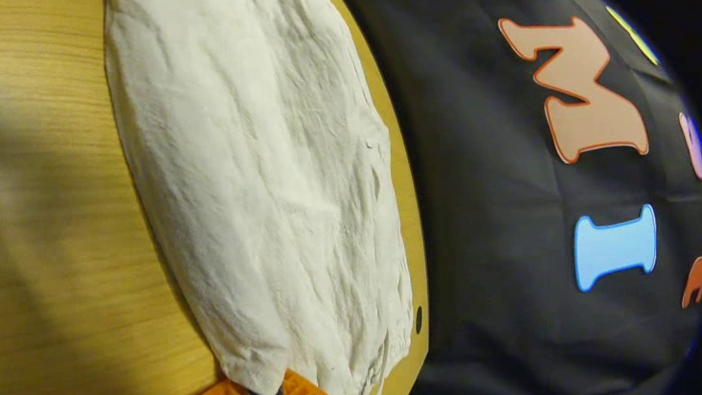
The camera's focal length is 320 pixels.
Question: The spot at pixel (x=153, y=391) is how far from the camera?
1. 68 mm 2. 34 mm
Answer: 1.

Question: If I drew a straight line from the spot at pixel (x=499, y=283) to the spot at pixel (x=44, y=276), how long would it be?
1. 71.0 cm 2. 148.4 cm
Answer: 1.

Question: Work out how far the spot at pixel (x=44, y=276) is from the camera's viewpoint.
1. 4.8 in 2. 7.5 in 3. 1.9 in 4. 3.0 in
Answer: 3.

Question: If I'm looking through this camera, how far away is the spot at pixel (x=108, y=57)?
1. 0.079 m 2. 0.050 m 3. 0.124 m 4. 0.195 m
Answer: 1.

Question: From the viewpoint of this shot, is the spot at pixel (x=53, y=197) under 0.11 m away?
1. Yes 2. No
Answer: 1.

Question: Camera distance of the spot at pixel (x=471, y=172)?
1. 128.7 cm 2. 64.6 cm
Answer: 2.

